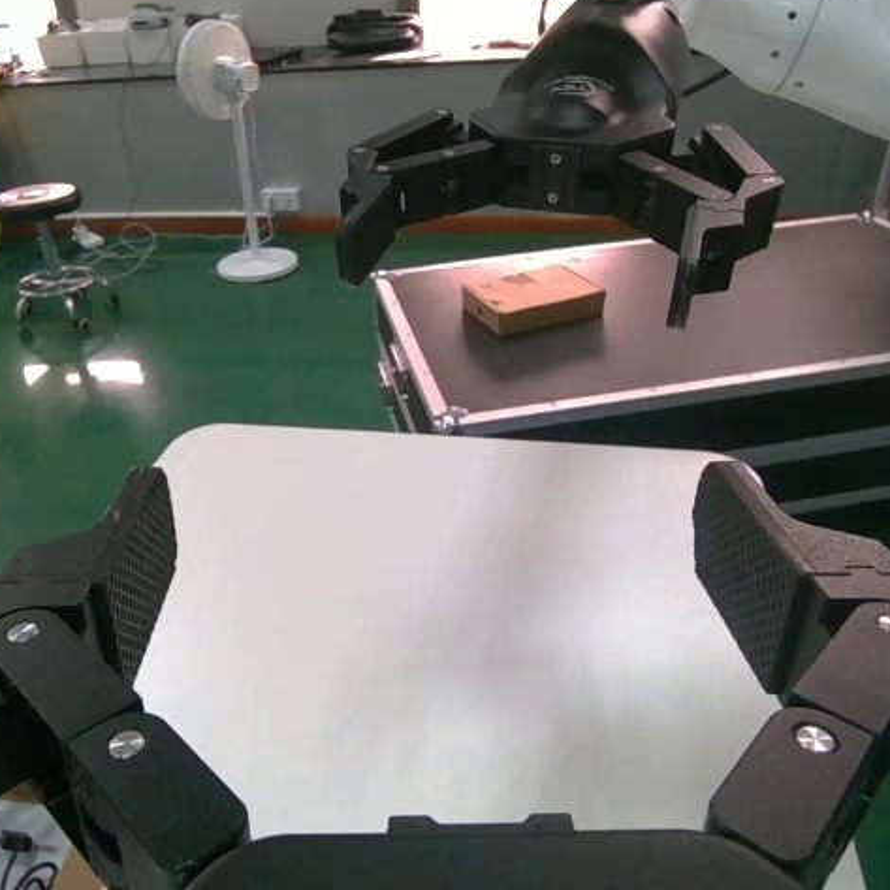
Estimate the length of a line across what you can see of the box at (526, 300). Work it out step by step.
Actual size ≈ 25.8 cm
Endpoints: (471, 314), (593, 285)
Apparent size = √((593 - 471)² + (314 - 285)²) = 125 px
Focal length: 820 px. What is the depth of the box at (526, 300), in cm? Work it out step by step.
Depth = focal length × actual size / apparent size = 820 × 25.8 / 125 = 169.2 cm
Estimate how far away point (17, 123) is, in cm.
354.6
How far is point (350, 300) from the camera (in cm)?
315.3
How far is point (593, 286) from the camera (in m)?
1.655
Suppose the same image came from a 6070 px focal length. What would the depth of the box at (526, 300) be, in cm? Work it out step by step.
Depth = focal length × actual size / apparent size = 6070 × 25.8 / 125 = 1252.8 cm
